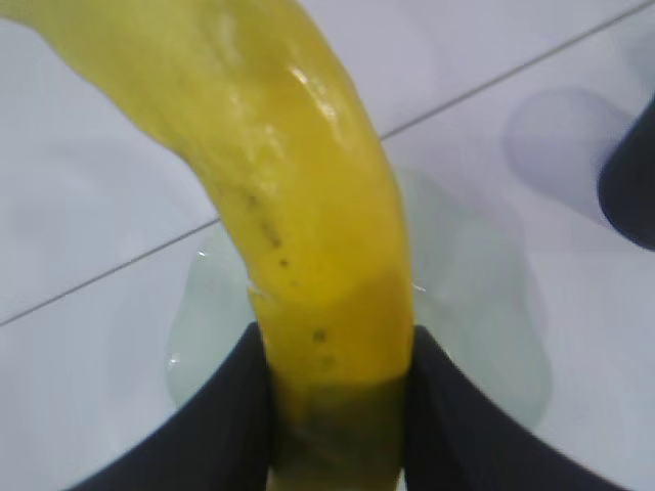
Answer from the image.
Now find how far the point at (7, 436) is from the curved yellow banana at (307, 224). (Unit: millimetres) 388
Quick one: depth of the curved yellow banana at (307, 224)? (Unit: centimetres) 7.7
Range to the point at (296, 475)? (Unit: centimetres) 10.3
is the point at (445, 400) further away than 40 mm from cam yes
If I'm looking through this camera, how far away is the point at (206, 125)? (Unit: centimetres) 7.3
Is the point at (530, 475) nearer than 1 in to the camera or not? no
